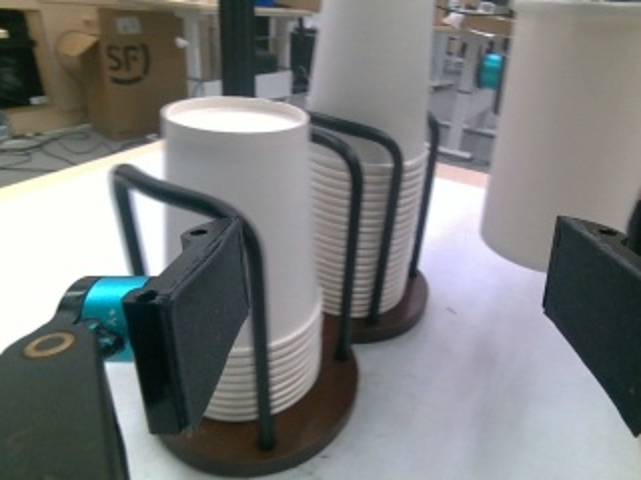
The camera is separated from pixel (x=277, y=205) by 6 inches.
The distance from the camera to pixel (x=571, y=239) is 4 inches.
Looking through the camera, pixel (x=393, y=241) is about 10 inches away.
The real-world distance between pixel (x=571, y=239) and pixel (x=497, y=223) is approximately 3 inches.
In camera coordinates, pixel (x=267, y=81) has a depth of 101 inches.
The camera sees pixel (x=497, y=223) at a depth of 7 inches.
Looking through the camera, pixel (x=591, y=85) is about 5 inches away.
